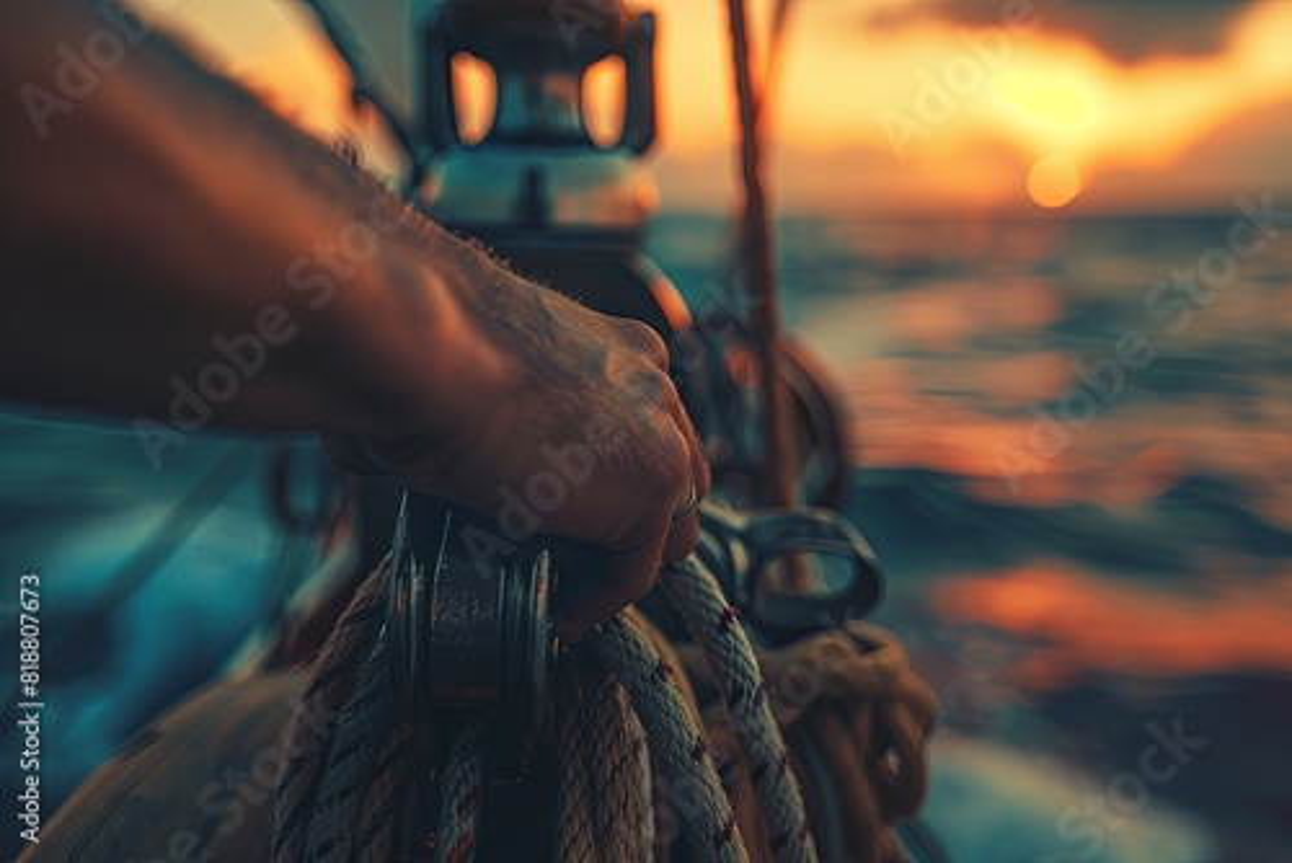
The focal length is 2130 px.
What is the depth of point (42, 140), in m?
0.500
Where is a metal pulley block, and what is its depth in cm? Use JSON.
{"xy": [471, 623], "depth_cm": 68.2}
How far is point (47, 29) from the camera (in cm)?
50.4
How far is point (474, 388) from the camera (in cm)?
60.3
